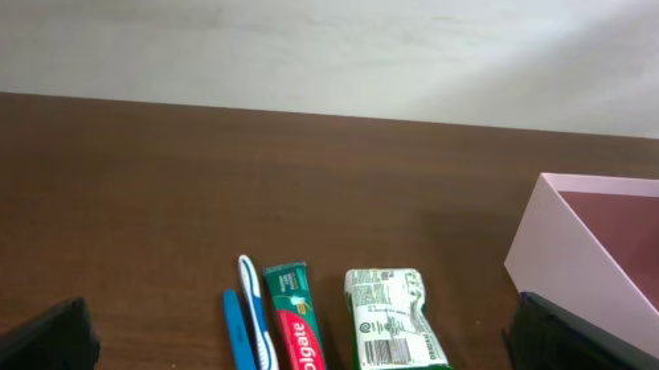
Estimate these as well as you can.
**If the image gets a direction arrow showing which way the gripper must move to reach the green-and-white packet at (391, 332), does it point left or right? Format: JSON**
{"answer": "right"}

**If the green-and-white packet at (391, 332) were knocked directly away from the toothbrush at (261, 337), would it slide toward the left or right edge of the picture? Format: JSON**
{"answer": "right"}

